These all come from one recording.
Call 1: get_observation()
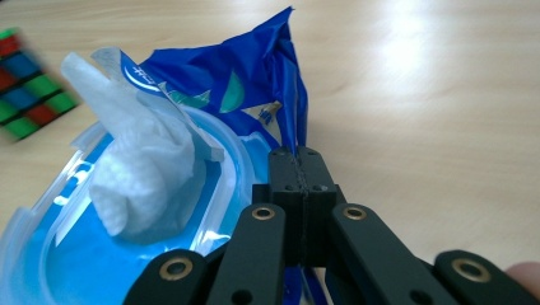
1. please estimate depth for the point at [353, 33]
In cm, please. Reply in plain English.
Approximately 23.1 cm.
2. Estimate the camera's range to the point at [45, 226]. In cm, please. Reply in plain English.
15.8 cm.
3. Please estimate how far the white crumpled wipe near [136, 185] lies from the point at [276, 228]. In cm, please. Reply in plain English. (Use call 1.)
Somewhere around 7.1 cm.
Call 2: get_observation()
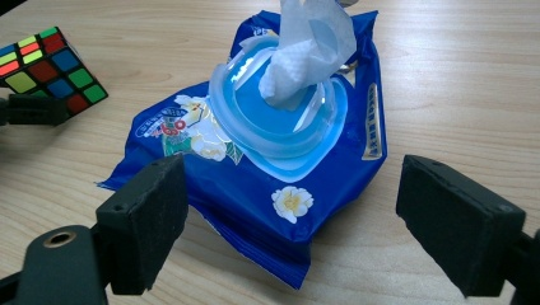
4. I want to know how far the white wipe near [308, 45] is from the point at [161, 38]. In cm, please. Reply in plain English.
Just about 24.0 cm.
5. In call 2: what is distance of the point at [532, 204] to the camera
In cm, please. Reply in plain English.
That's 14.9 cm.
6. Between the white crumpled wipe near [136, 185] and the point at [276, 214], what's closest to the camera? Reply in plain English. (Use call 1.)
The point at [276, 214] is in front.
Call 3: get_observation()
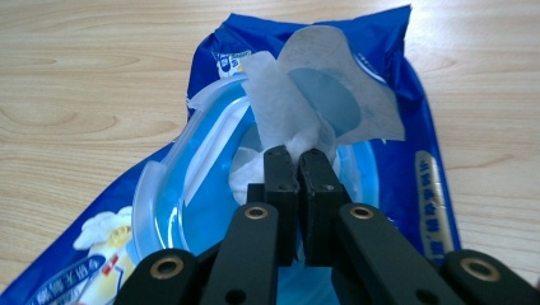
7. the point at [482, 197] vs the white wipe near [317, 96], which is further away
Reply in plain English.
Looks like the point at [482, 197].
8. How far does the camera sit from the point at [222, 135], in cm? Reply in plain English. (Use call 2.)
It's about 14.4 cm away.
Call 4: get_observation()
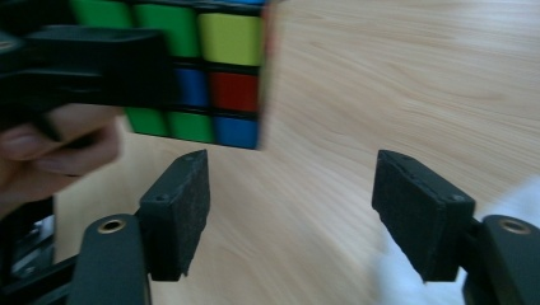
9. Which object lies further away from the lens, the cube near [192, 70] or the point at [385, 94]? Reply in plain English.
The point at [385, 94] sits farther back.
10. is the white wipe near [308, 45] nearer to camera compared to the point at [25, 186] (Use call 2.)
yep
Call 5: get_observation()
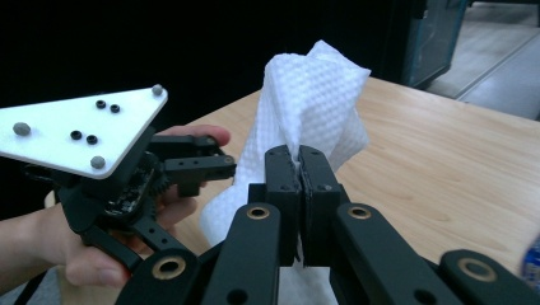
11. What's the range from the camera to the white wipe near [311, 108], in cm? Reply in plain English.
About 10.8 cm from the camera.
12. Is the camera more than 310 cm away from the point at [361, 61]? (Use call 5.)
nope
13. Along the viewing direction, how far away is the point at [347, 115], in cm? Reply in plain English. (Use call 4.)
Approximately 23.9 cm.
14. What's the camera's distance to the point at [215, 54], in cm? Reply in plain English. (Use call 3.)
It's about 13.3 cm away.
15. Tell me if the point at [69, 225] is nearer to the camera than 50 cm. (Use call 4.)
yep
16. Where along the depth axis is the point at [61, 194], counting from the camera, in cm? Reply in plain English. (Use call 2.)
Maybe 20.6 cm.
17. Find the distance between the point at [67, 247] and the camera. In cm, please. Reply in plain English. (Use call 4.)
Approximately 24.7 cm.
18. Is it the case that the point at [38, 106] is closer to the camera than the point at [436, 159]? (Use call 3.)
nope
